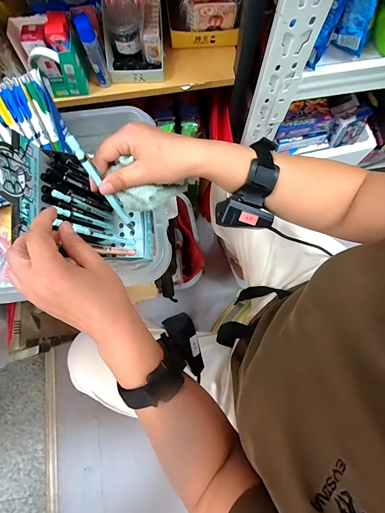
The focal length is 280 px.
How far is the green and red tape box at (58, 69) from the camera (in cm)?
52.1
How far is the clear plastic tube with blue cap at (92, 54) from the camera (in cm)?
51.5
